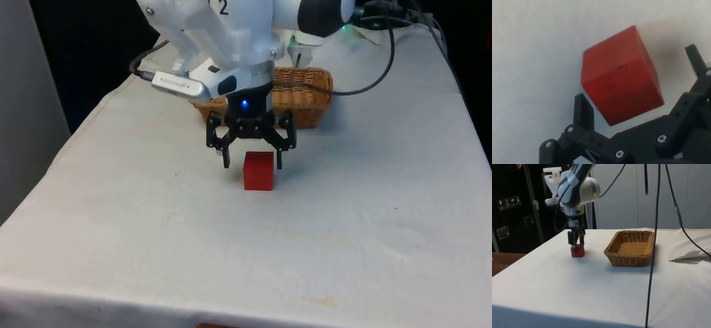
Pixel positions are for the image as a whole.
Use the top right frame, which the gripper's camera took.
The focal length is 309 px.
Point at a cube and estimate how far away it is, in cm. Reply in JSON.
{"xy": [621, 75], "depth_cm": 22.2}
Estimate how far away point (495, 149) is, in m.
0.348
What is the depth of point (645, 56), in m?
0.238
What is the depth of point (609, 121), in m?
0.250
